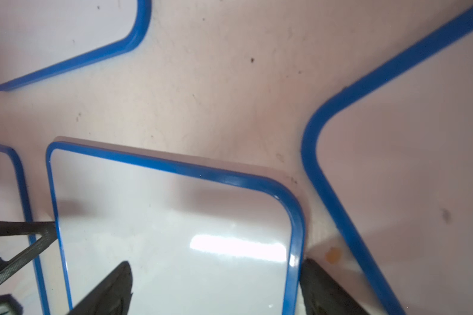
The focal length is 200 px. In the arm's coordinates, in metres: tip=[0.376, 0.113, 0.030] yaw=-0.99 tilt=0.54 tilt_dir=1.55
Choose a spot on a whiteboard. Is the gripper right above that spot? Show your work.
Whiteboard: pixel (414, 142)
Where the gripper would land: (237, 246)
Gap right in the image: about 0.069 m
Gap up in the image: about 0.060 m
Image right, in the arm's axes = (cos(yaw), sin(yaw)) = (cos(-0.99), sin(-0.99)) = (0.549, -0.836)
Image up, in the arm's axes = (-sin(yaw), cos(yaw)) = (0.836, 0.549)
Move = gap right * image right + gap up * image up = 0.069 * (0.549, -0.836) + 0.060 * (0.836, 0.549) = (0.088, -0.025) m
Target = tip + move = (0.376, 0.113) + (0.088, -0.025) = (0.464, 0.088) m
Length of the move = sqrt(0.088^2 + (-0.025)^2) = 0.091 m
Lined up (within 0.02 m)? 0.091 >= 0.02, so no
